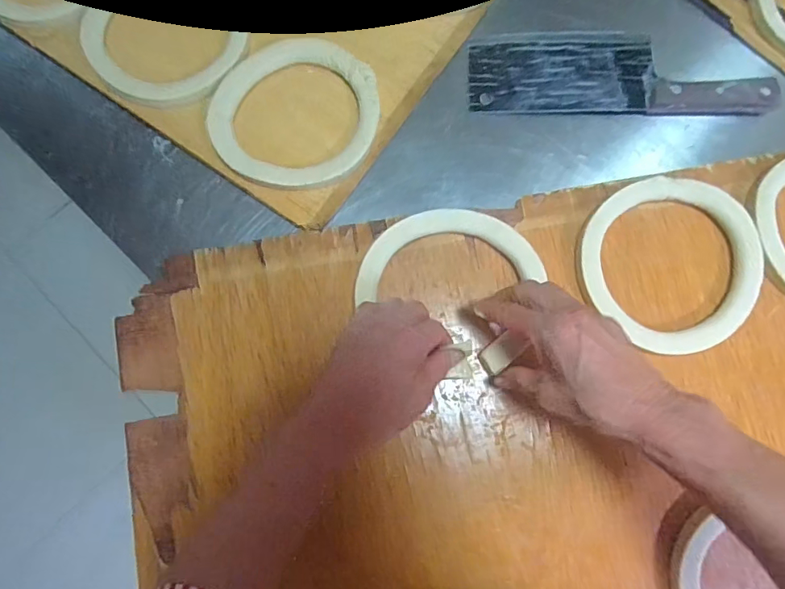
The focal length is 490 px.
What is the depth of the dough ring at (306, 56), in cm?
44.8
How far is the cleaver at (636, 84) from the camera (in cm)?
46.0
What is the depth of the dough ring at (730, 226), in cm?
42.0
